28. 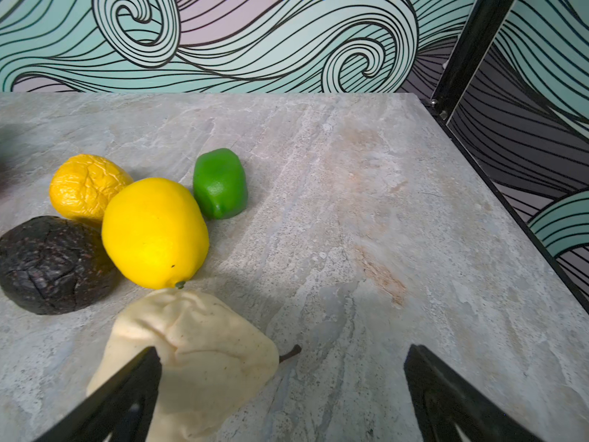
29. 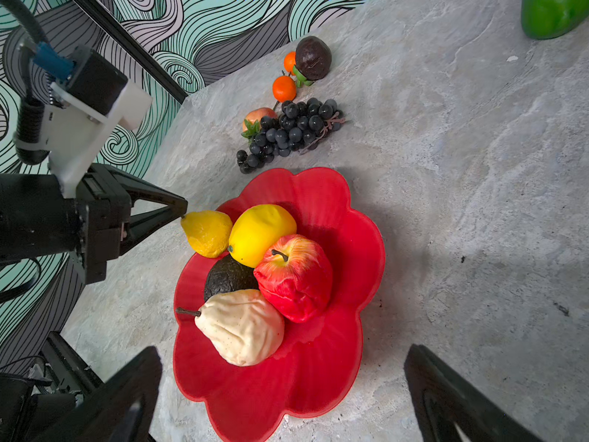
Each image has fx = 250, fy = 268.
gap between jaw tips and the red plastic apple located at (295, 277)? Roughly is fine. 11 cm
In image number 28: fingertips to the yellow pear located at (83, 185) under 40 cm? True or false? true
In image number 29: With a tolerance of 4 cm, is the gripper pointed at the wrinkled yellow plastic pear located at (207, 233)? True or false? false
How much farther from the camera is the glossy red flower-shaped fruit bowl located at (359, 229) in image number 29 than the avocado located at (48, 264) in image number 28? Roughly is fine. 7 cm
